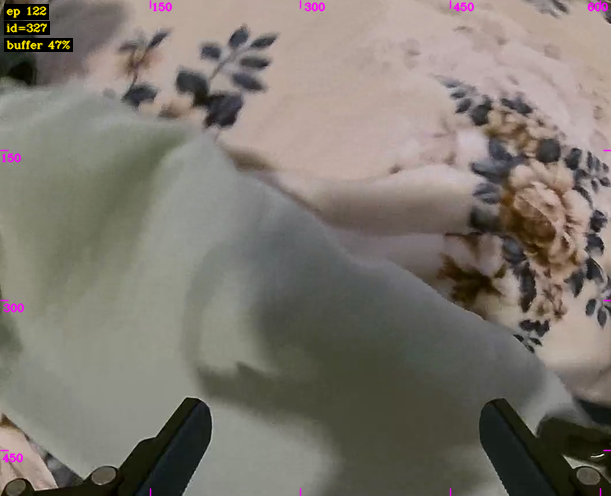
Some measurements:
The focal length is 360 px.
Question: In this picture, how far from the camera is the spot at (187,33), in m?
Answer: 0.212

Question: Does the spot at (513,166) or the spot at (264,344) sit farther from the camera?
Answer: spot at (513,166)

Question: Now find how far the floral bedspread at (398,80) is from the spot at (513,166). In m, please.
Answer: 0.102

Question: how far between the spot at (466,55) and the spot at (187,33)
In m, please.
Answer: 0.206

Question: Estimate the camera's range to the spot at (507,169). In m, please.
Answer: 0.220

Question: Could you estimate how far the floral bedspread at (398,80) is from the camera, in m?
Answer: 0.222

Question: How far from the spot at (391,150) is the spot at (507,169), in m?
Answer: 0.088

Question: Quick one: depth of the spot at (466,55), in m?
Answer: 0.229

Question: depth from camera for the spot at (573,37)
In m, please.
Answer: 0.244

